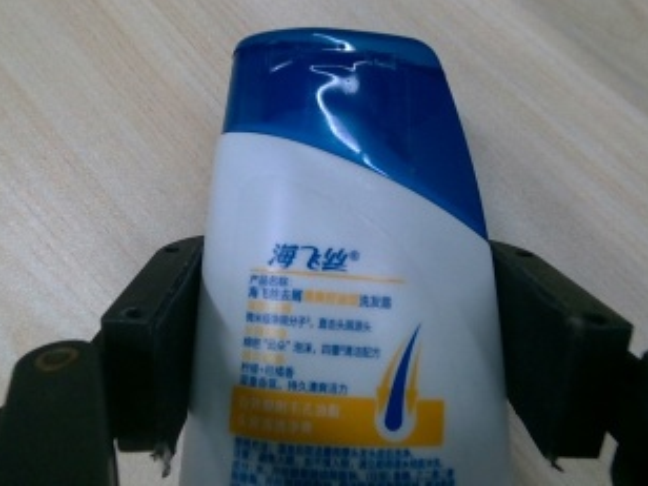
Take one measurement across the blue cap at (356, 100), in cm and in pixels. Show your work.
True size ≈ 4.7 cm
Edge pixels: (235, 51), (465, 145)
Size in pixels = sqrt((465 - 235)^2 + (145 - 51)^2) = 248 px
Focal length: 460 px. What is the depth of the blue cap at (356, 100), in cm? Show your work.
Depth = focal length * true size / size in pixels = 460 * 4.7 / 248 = 8.7 cm
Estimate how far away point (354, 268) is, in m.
0.08
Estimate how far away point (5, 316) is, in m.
0.11
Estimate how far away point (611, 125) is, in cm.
11.3
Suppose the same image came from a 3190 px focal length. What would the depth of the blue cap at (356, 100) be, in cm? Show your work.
Depth = focal length * true size / size in pixels = 3190 * 4.7 / 248 = 60.5 cm
